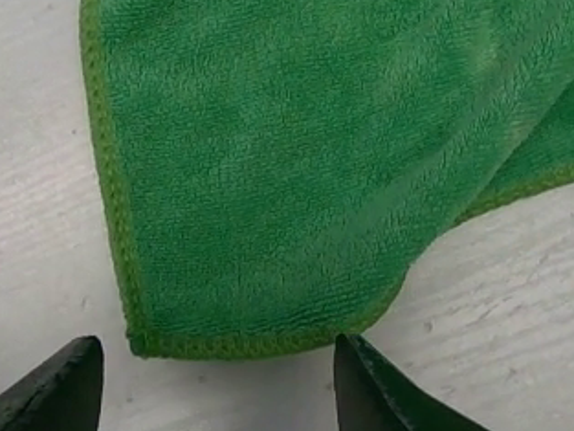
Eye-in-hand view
<question>Distance of the spot at [2, 303] from the lens (centimeters)? Roughly is fine. Spell it out.</question>
<answer>eighteen centimetres</answer>
<question>What is the depth value of the spot at [439, 187] (centimeters)? Roughly is fine. Spell it out.</question>
<answer>sixteen centimetres</answer>
<question>Need depth of the spot at [116, 224] from the camera. In centimeters, please. Roughly is fine. Spell it out.</question>
<answer>eighteen centimetres</answer>
<question>what depth is the spot at [453, 37] at
In centimeters, please. Roughly is fine. Spell it out.</question>
<answer>seventeen centimetres</answer>
<question>Not the pixel distance, the real one: how far is the spot at [66, 198] from the spot at [2, 303] (centimeters)? Roughly is fine. Spell it out.</question>
<answer>three centimetres</answer>
<question>Judging from the image, how far is the spot at [439, 187] from the spot at [453, 37] (centimeters)? Roughly is fine. Spell it out.</question>
<answer>four centimetres</answer>
